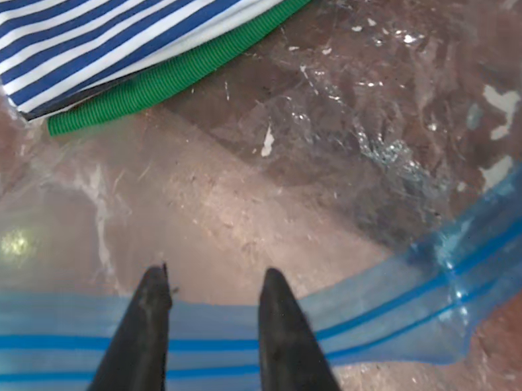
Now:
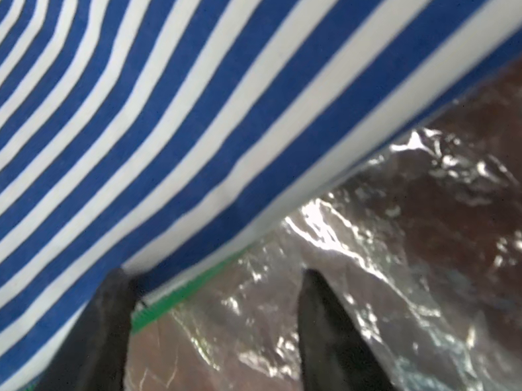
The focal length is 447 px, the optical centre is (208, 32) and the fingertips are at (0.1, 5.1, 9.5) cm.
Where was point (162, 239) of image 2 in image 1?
out of view
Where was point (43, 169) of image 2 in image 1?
out of view
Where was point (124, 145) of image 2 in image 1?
out of view
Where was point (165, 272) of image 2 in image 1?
[200, 15]
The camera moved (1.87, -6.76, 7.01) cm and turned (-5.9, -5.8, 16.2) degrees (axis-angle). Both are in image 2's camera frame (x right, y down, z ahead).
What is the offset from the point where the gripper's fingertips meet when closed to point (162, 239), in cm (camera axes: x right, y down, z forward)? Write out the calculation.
Match in image 1: out of view, so can't triangulate
Depth ≈ 9.5 cm
Right of the camera ≈ -1.0 cm
Down from the camera ≈ 4.1 cm
Offset = (right, down, depth) − fingertips = (-1.0, 4.1, 9.5) − (0.1, 5.1, 9.5) = (-1.1, -1.0, 0.0) cm
Would the fingertips close on that exact spot? yes
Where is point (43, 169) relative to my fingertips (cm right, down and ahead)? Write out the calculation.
Match in image 1: out of view, so can't triangulate
Depth ≈ 11.0 cm
Right of the camera ≈ -4.1 cm
Down from the camera ≈ 3.1 cm
Offset = (right, down, depth) − fingertips = (-4.1, 3.1, 11.0) − (0.1, 5.1, 9.5) = (-4.2, -2.0, 1.5) cm
Would the fingertips close on that exact spot? no
